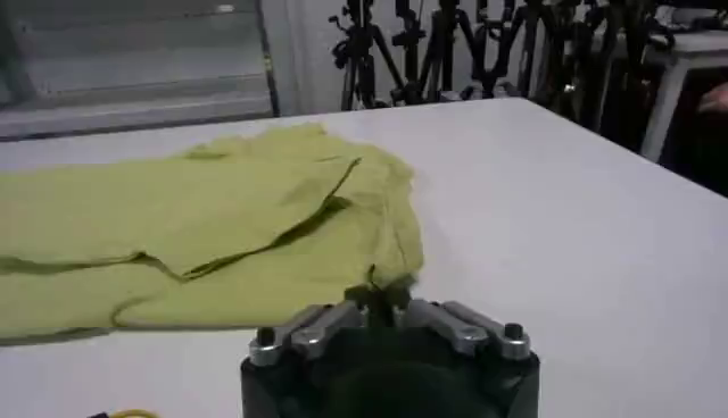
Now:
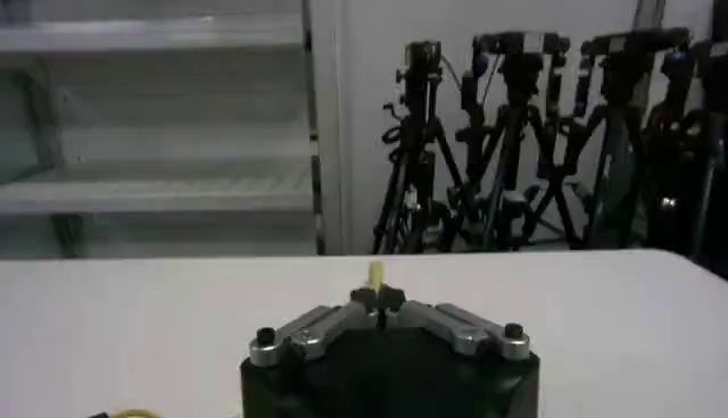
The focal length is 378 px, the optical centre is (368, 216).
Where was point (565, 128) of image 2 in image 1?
[495, 33]
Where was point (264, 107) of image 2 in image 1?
[219, 28]
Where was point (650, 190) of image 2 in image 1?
[556, 79]
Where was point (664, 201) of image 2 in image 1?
[567, 87]
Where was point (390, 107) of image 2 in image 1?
[335, 19]
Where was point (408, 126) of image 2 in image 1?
[352, 34]
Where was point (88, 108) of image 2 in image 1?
[46, 37]
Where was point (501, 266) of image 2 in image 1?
[398, 113]
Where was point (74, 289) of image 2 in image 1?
[91, 147]
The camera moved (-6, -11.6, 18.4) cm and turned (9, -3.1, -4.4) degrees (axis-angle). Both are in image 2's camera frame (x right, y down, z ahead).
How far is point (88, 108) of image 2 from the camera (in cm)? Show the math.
In image 1: (46, 37)
Lens distortion: small
With the camera's turn undone = (46, 37) rotated by (-9, 3.1, 4.4) degrees = (109, 90)
Parallax in x = 109 - 88 = 21 px
Pixels from centre = 109 - 368 = -259 px
Depth = (focal length * move right - pixels from centre * move ahead) / parallax = (378 * (-6) - (-259) * 18.4) / 21 = (-2268 - (-4765.6)) / 21 = 2497.6 / 21 = 118.9 cm
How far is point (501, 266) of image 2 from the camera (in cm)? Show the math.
In image 1: (398, 113)
Lens distortion: small
With the camera's turn undone = (398, 113) rotated by (-9, 3.1, 4.4) degrees = (423, 177)
Parallax in y = 177 - 266 = -89 px
Pixels from centre = 177 - 216 = -39 px
Depth = (focal length * move down - pixels from centre * move ahead) / parallax = (378 * (-11.6) - (-39) * 18.4) / (-89) = (-4384.8 - (-717.6)) / (-89) = -3667.2 / (-89) = 41.2 cm
